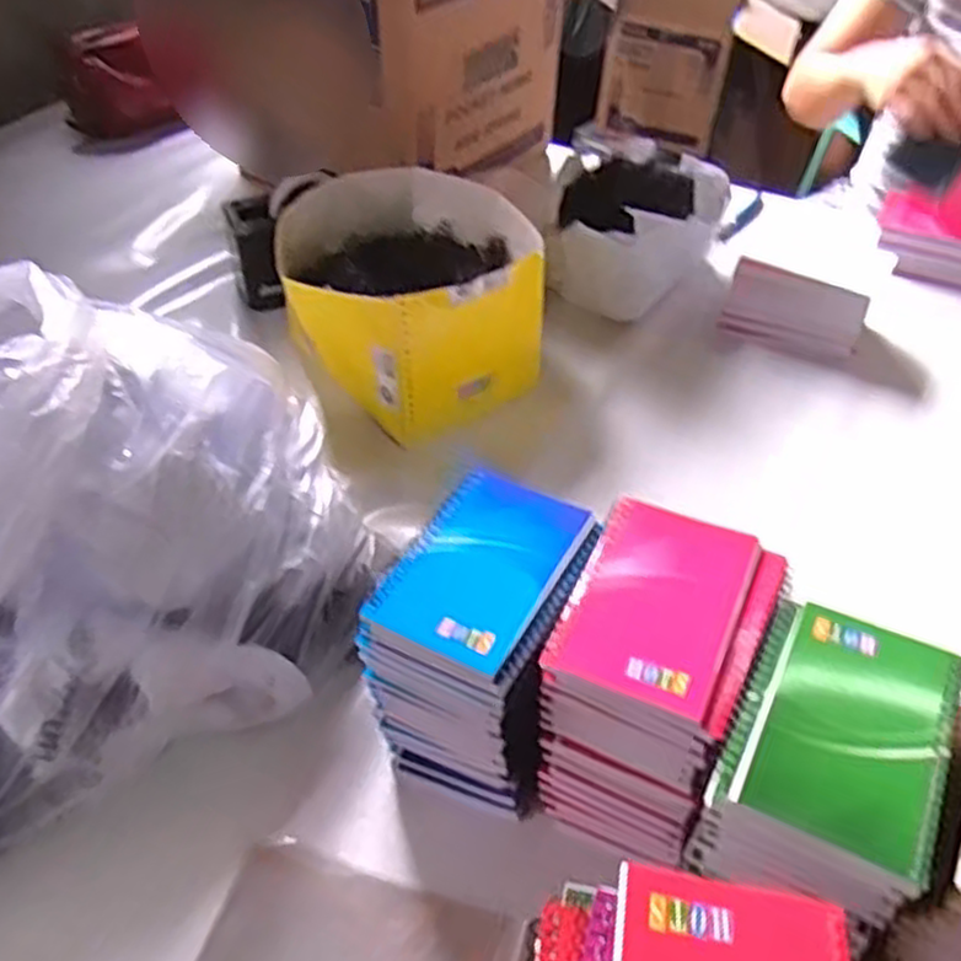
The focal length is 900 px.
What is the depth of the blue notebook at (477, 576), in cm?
51.4
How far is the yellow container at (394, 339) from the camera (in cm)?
84.2
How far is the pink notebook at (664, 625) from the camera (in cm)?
48.6
